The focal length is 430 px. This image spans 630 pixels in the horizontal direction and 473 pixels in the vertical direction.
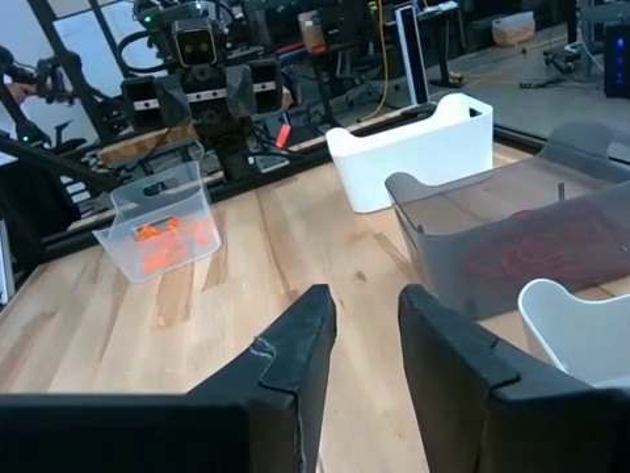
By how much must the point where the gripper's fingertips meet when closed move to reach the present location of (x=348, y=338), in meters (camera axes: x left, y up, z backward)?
(-0.012, -0.063, -0.230)

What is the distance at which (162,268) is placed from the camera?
1.779 ft

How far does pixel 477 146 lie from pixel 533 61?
4.433 m

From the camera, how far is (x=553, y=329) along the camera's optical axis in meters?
0.221

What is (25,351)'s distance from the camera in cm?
47.4

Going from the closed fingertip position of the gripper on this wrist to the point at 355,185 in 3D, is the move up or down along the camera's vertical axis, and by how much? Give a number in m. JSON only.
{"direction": "up", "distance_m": 0.078}

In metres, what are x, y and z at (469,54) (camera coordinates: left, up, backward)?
(-1.874, 2.209, -5.078)

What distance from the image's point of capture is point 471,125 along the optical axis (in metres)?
0.468

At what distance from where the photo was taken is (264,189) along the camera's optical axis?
2.326 ft

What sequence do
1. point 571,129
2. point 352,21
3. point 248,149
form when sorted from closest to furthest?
point 571,129 → point 248,149 → point 352,21

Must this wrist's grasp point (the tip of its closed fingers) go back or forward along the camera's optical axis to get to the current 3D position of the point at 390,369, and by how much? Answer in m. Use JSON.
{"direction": "forward", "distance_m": 0.190}

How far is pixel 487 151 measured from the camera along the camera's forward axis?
1.587 feet

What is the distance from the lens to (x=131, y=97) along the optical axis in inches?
19.90

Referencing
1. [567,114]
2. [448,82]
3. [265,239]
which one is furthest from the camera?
[448,82]

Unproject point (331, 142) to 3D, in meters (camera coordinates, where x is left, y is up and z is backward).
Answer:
(-0.021, 0.118, -0.536)

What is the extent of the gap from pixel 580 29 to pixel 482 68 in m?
1.242

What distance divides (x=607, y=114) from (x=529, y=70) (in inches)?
59.30

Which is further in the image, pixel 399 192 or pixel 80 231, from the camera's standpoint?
pixel 80 231

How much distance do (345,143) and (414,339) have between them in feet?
1.666

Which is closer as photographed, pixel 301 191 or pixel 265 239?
pixel 265 239

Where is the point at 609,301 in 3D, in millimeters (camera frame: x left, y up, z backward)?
(-153, -34, -215)

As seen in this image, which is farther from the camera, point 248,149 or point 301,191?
point 248,149

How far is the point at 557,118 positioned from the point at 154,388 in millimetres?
3167

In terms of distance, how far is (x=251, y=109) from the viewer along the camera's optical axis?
0.523m

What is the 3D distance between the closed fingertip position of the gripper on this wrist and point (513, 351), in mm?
43

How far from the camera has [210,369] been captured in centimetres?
35.6

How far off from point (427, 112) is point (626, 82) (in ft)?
9.571
